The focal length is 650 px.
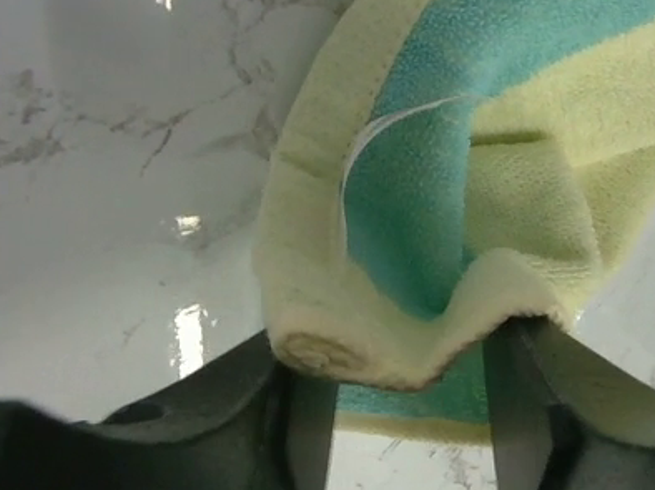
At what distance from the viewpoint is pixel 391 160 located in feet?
0.427

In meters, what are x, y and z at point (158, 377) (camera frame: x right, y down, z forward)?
(-0.042, 0.034, 0.175)

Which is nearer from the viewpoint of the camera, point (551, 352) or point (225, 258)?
point (551, 352)

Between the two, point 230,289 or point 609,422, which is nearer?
point 609,422

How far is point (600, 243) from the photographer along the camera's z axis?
18.8 centimetres

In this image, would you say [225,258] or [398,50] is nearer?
[398,50]

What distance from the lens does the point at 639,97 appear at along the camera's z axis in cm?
15.7

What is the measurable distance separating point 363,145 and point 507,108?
0.139ft

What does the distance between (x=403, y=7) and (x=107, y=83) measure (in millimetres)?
59

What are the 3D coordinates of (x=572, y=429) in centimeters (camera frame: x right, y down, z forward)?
(2.6, 2.0, 6.7)

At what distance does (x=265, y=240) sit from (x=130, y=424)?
0.055 metres

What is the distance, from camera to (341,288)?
121mm

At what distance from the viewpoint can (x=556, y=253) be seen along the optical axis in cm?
14.8

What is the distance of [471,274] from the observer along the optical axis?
0.130 meters

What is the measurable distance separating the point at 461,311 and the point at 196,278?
7.1 centimetres

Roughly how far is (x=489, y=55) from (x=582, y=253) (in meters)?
0.053

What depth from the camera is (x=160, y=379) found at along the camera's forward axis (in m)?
0.176

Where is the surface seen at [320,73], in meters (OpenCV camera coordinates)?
(-0.001, -0.035, 0.132)

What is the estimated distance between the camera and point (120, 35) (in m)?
0.126

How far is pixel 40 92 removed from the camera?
12.5 cm

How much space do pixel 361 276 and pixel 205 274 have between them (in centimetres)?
5.3

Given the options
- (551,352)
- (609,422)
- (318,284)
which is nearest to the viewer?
(609,422)

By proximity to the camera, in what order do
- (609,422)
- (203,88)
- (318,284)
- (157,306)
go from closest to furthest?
(609,422), (318,284), (203,88), (157,306)
